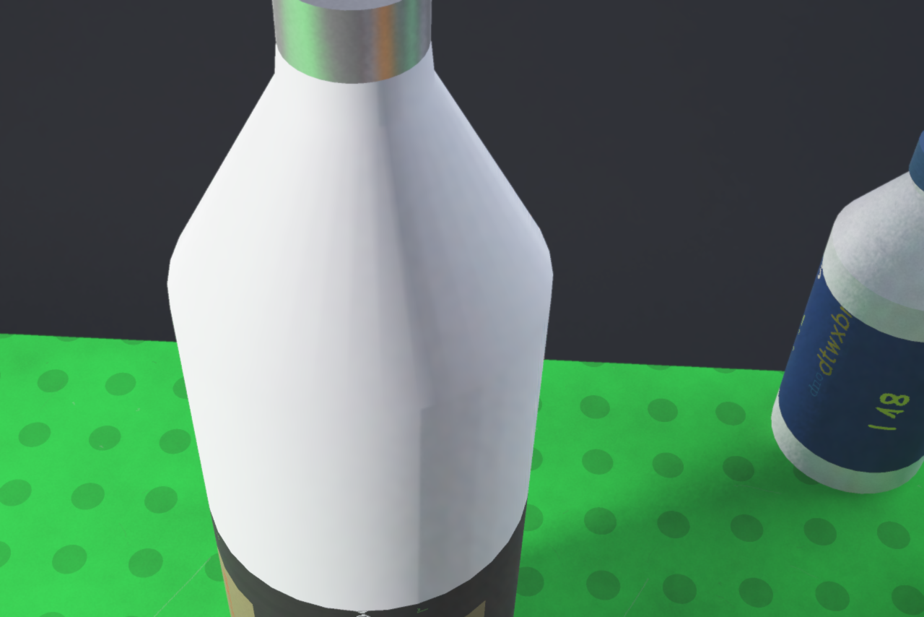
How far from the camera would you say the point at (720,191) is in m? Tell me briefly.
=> Somewhere near 1.75 metres.
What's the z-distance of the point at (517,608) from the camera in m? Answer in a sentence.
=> Its depth is about 0.49 metres.
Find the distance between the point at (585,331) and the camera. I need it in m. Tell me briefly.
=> Looks like 1.56 metres.
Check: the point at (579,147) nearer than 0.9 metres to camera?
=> Nope
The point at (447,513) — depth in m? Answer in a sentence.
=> Its depth is about 0.29 metres.
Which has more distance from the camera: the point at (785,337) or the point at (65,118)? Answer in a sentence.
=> The point at (65,118) lies farther out.
